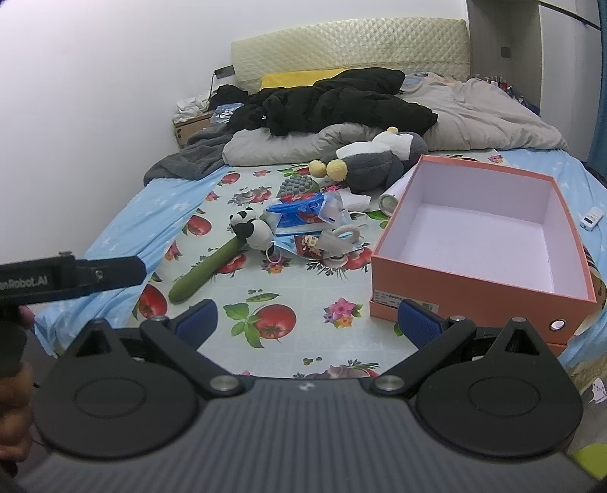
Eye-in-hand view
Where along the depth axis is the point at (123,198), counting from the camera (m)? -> Approximately 1.47 m
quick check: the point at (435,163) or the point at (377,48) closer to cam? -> The point at (435,163)
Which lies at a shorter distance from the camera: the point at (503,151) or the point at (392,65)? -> The point at (503,151)
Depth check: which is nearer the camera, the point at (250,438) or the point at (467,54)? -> The point at (250,438)
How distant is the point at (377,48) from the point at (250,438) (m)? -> Approximately 2.25 m
